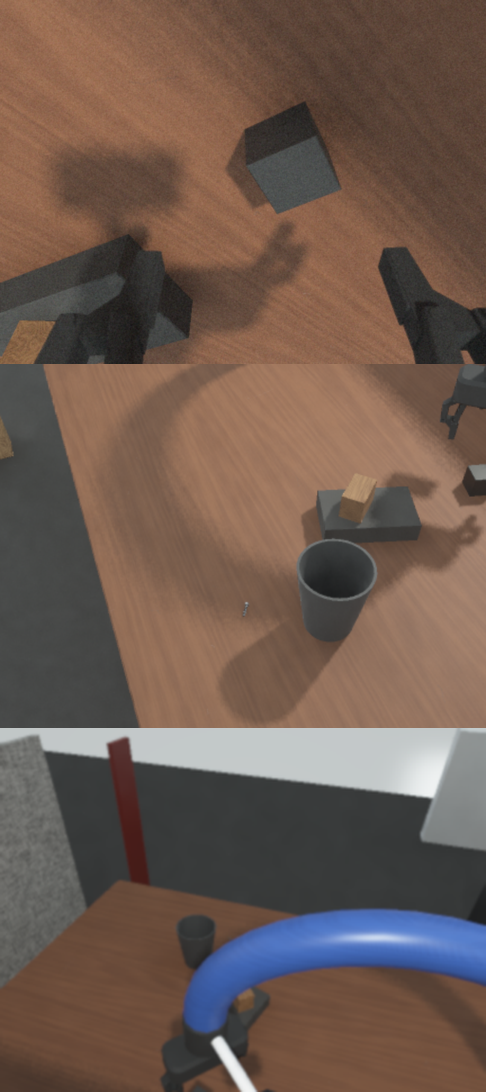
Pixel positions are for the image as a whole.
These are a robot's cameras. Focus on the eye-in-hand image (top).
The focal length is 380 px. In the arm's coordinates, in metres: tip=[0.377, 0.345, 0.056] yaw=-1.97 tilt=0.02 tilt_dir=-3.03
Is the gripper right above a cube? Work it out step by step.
Cube: pixel (290, 159)
Going straight down, the gripper lands at: (264, 177)
Error right in the picture ≈ 0.011 m
Error up in the picture ≈ 0.010 m
Picture right, in the arm's axes = (cos(yaw), sin(yaw)) = (cos(-1.97), sin(-1.97)) = (-0.389, -0.921)
Picture up, in the arm's axes = (-sin(yaw), cos(yaw)) = (0.921, -0.389)
Move = error right × picture right + error up × picture up = 0.011 × (-0.389, -0.921) + 0.010 × (0.921, -0.389) = (0.005, -0.014) m
Goal = tip + move = (0.377, 0.345) + (0.005, -0.014) = (0.382, 0.331) m
Length of the move = √(0.005² + (-0.014)²) = 0.015 m
Lined up (within 0.02 m)? 0.015 < 0.02, so yes
